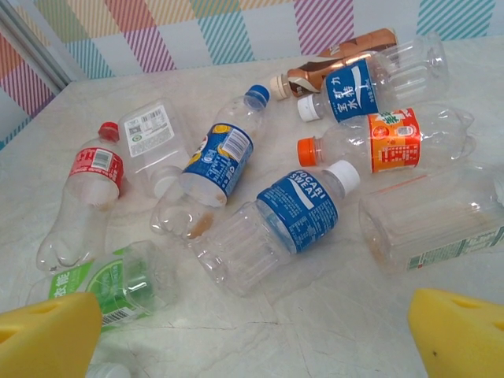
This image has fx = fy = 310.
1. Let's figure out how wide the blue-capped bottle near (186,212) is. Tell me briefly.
Close to 54mm.
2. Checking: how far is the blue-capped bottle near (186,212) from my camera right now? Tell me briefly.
The blue-capped bottle near (186,212) sits about 293mm away.
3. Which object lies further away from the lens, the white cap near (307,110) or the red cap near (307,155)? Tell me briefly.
the white cap
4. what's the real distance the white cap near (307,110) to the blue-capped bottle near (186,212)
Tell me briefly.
About 198mm, straight-line.
